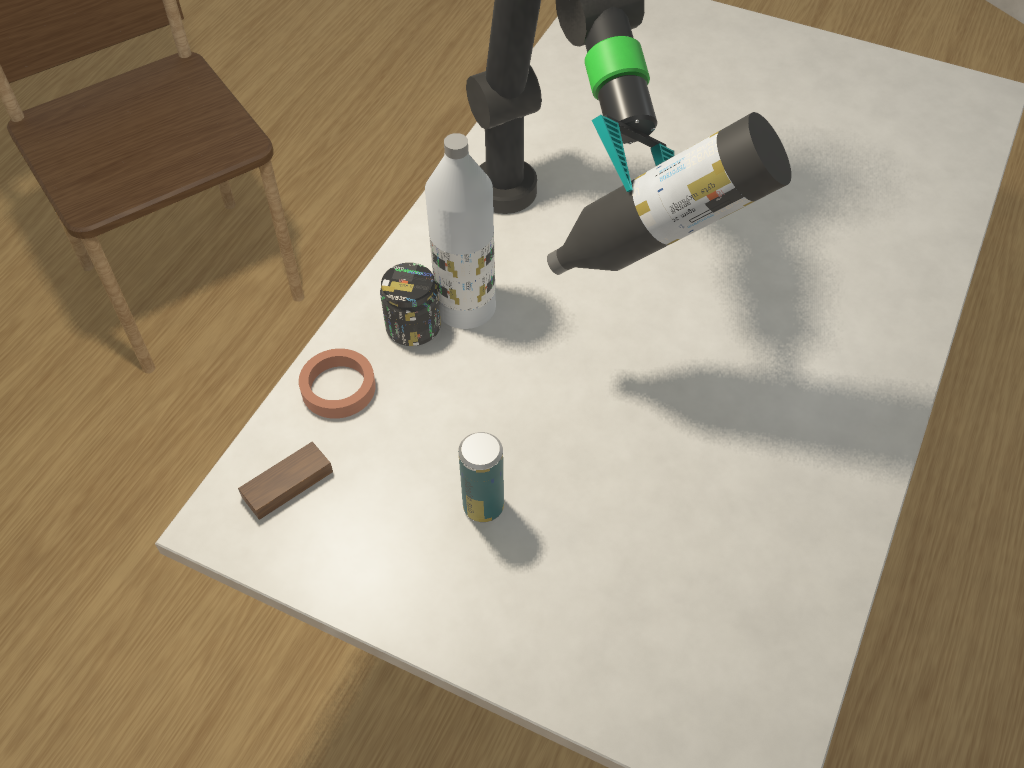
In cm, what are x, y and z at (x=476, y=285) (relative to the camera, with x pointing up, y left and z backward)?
(13.6, 4.9, -147.2)

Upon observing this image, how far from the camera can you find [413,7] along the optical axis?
3245 mm

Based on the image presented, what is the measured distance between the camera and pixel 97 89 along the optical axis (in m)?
2.297

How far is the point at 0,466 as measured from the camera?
227.0cm

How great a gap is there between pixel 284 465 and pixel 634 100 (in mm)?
633

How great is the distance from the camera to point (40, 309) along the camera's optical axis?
8.305 ft

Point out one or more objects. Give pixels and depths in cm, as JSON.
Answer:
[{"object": "block", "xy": [285, 480], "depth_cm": 136.3}, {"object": "can", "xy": [482, 476], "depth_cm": 125.9}]

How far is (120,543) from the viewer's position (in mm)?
2158

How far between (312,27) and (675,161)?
228.7 cm

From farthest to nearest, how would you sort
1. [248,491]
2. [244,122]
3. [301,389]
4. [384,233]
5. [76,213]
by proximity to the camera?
[384,233]
[244,122]
[76,213]
[301,389]
[248,491]

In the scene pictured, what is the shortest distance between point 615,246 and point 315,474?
18.99 inches

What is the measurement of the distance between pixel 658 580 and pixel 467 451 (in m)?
0.286

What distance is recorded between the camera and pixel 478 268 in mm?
1448

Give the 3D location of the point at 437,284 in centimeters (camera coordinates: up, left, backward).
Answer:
(13.9, 10.4, -149.3)

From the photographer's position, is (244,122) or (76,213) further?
(244,122)

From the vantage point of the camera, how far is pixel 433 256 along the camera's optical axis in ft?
4.768

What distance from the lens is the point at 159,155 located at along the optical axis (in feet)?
7.119

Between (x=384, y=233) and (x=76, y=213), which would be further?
(x=384, y=233)
